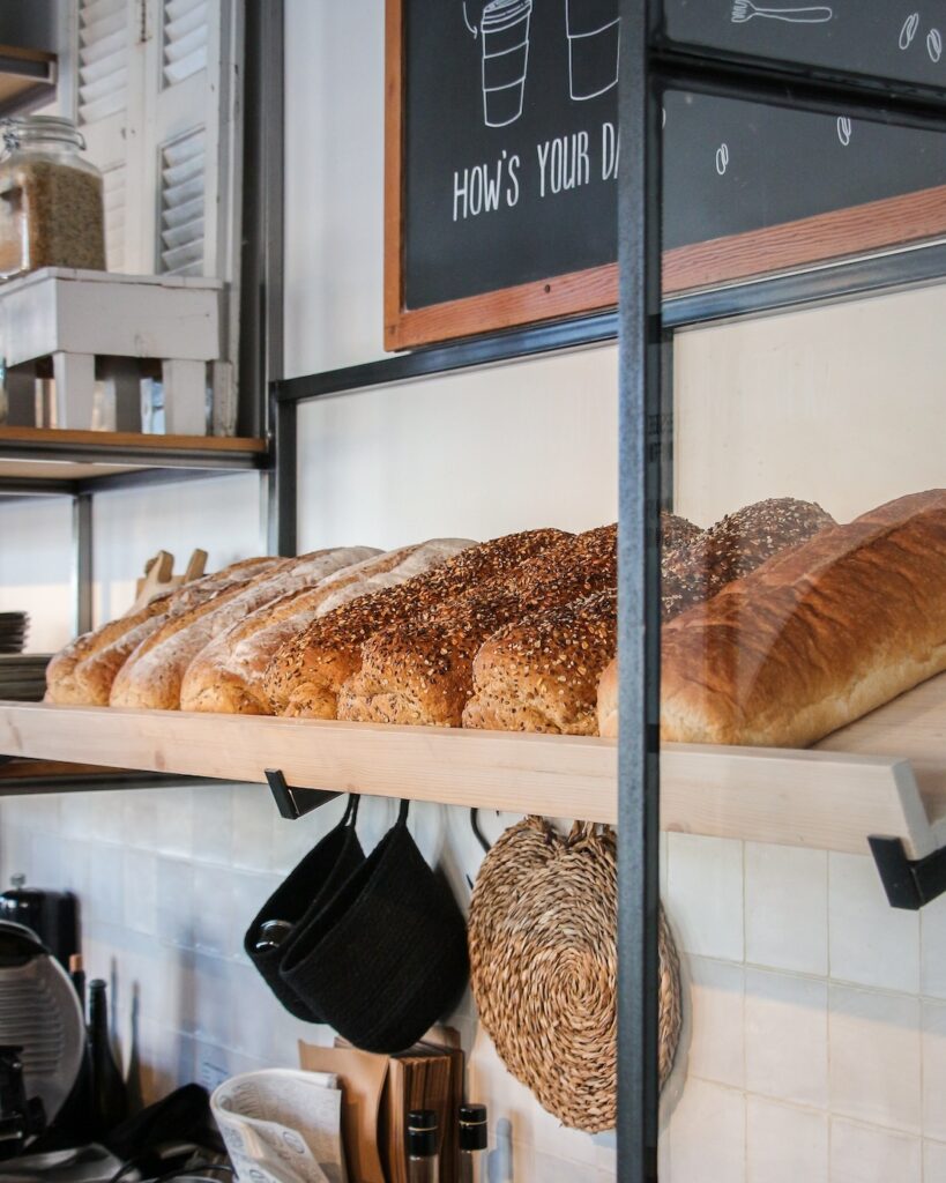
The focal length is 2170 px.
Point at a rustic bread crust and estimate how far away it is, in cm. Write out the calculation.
Position in the image: (367, 615)
Edges: (266, 693), (559, 530)
Span in the image = sqrt((559 - 266)^2 + (693 - 530)^2) = 335 px
Actual span ≈ 35.0 cm
Distance from the camera = focal length * actual span / span in the image = 2170 * 35.0 / 335 = 226.7 cm
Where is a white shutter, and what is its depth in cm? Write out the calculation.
Position in the image: (183, 205)
Edges: (180, 275), (186, 135)
Span in the image = sqrt((186 - 180)^2 + (275 - 135)^2) = 140 px
Actual span ≈ 20.1 cm
Distance from the camera = focal length * actual span / span in the image = 2170 * 20.1 / 140 = 311.6 cm
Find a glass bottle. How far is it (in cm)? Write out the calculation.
Position in the image: (104, 1065)
Edges: (95, 980), (111, 1129)
Span in the image = sqrt((111 - 95)^2 + (1129 - 980)^2) = 150 px
Actual span ≈ 22.9 cm
Distance from the camera = focal length * actual span / span in the image = 2170 * 22.9 / 150 = 331.3 cm
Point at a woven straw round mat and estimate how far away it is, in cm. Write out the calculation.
Position in the image: (558, 967)
Edges: (530, 818), (591, 1132)
Span in the image = sqrt((591 - 530)^2 + (1132 - 818)^2) = 320 px
Actual span ≈ 36.8 cm
Distance from the camera = focal length * actual span / span in the image = 2170 * 36.8 / 320 = 249.6 cm
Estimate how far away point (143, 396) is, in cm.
300.3
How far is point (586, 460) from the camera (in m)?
2.553
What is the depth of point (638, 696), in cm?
170.4
